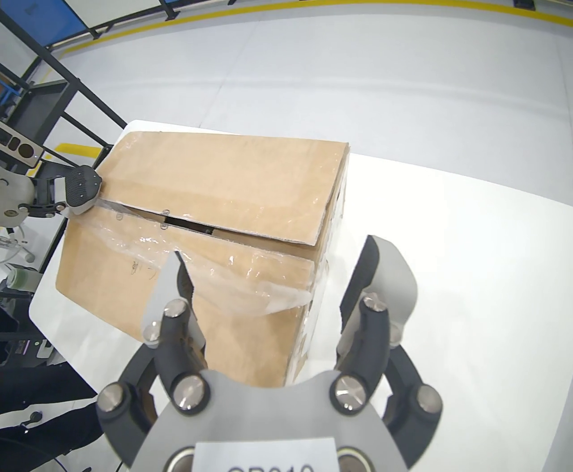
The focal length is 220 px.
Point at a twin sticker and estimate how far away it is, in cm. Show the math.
Location: (264, 453)
Edges: (194, 454), (336, 454)
Span in the image = 336 - 194 = 142 px
Real span: about 3.2 cm
Depth = focal length * real span / span in the image = 220 * 3.2 / 142 = 5.0 cm
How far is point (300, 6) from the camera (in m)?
1.633
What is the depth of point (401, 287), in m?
0.081
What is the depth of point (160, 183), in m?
0.255
